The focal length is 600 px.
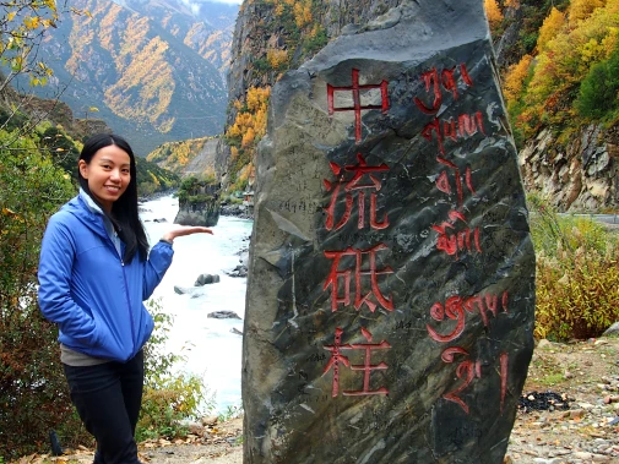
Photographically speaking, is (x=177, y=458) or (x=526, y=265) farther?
(x=177, y=458)

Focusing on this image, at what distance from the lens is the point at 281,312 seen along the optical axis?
117 inches

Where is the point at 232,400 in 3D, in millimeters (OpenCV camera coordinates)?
(-1388, 3038, 10594)

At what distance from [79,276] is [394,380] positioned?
65.7 inches

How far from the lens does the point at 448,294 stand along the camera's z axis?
315 cm

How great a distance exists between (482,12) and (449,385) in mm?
1940

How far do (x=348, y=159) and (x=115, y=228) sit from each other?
3.89 ft

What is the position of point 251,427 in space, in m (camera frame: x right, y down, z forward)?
(-0.29, 0.99, 2.98)

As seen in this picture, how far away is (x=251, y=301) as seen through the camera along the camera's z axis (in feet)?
9.78

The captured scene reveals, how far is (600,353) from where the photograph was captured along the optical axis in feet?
20.4

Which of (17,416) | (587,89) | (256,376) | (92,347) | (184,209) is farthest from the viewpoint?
(184,209)

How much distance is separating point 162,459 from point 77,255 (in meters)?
2.96

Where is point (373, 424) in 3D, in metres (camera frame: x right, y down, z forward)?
(0.33, 0.99, 3.11)

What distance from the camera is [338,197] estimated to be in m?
3.02

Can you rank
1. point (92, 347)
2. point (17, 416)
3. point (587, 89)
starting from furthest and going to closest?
point (587, 89) → point (17, 416) → point (92, 347)

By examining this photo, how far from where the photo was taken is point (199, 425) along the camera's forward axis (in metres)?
5.81

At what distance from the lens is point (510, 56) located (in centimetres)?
3888

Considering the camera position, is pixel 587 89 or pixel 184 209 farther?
pixel 184 209

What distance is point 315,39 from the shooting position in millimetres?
71138

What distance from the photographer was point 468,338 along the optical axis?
317 cm

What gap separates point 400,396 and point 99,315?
161cm

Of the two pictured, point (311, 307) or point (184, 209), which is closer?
point (311, 307)

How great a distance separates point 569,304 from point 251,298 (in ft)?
17.7
